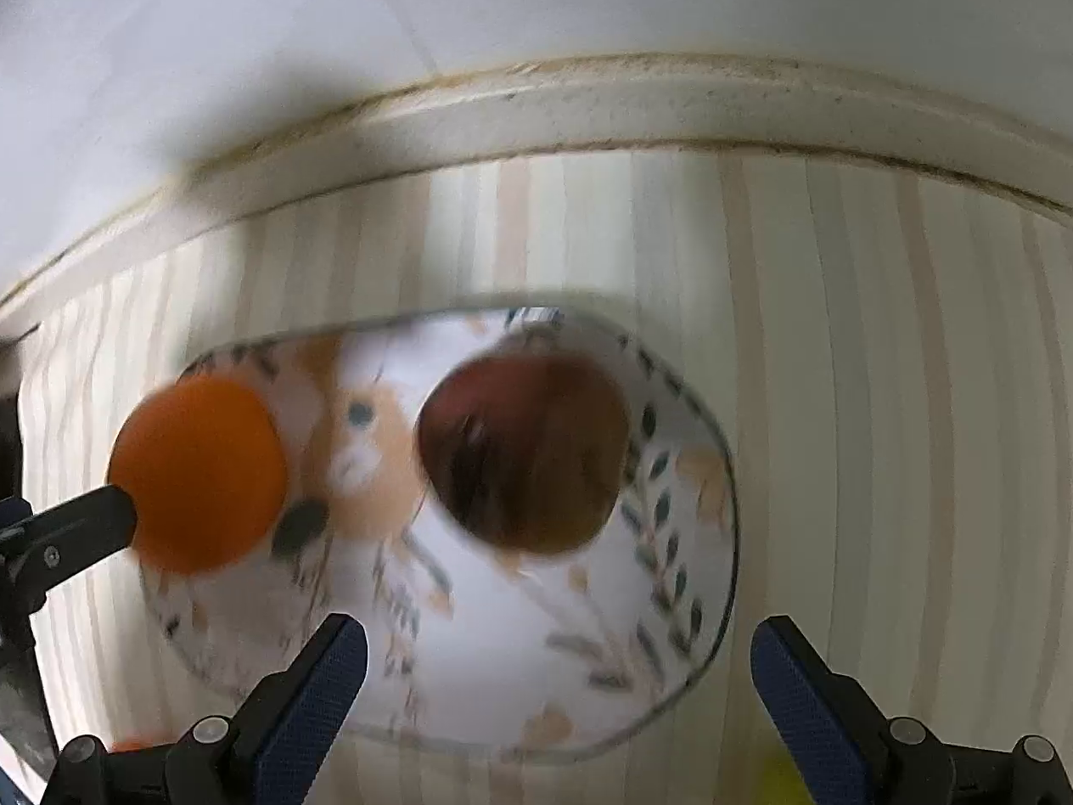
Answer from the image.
[INFO] the dark red apple grasp width: 5.9 centimetres
[INFO] further back: the dark red apple or the patterned plate: the patterned plate
[INFO] estimated 3D distance, the dark red apple @ x=527, y=461 to the large orange @ x=200, y=474: 11.7 centimetres
